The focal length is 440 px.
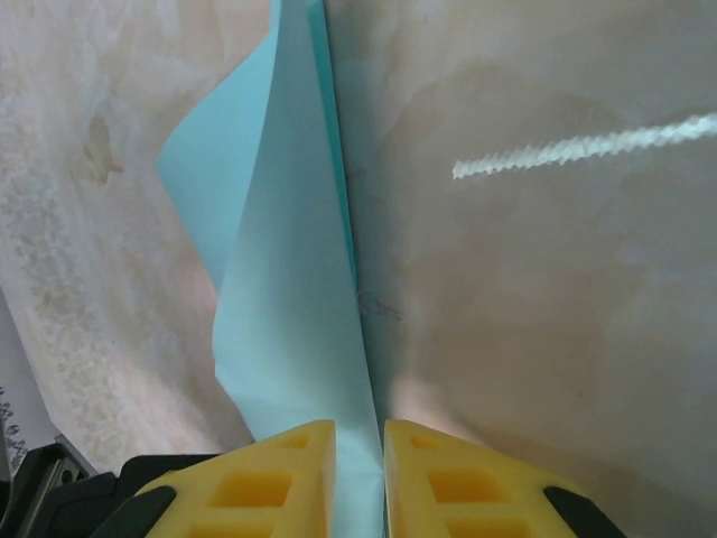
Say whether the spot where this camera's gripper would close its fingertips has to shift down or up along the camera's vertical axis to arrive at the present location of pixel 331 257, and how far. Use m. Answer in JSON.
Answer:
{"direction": "up", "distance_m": 0.039}

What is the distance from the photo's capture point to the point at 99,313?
0.892 feet

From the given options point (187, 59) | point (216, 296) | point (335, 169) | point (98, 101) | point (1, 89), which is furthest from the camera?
point (1, 89)

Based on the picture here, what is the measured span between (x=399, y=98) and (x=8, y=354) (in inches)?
28.37

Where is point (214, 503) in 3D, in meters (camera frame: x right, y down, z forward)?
(-0.021, 0.033, 0.063)

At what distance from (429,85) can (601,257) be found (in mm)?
41

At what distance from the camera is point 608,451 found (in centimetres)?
7.4

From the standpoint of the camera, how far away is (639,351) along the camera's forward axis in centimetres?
6.7

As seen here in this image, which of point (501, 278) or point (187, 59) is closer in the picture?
point (501, 278)

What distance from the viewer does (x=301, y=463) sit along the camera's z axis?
0.232ft

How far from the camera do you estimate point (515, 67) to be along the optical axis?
0.068m

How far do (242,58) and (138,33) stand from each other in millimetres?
58

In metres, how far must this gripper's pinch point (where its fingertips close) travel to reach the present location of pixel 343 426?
0.016

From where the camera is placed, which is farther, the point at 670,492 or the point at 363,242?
the point at 363,242

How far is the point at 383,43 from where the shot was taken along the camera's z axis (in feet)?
0.270

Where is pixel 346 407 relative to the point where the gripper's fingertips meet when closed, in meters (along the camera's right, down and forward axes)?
(-0.004, -0.003, 0.013)

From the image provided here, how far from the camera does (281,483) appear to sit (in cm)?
7.0

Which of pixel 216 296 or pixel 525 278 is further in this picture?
pixel 216 296

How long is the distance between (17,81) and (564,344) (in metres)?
0.313

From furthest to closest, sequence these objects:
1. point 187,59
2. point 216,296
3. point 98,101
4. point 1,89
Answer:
point 1,89, point 98,101, point 216,296, point 187,59

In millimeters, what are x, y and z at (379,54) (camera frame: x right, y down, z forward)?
(4, -42, 84)

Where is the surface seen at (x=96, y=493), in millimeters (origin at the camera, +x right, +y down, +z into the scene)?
(-81, 68, 134)

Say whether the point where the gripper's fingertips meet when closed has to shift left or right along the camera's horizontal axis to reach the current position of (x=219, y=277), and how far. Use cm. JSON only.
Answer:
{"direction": "left", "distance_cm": 4.6}

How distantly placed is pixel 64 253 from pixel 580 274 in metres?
0.320

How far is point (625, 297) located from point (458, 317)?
3.0cm

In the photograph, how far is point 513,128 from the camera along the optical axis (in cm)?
7.0

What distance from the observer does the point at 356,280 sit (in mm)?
105
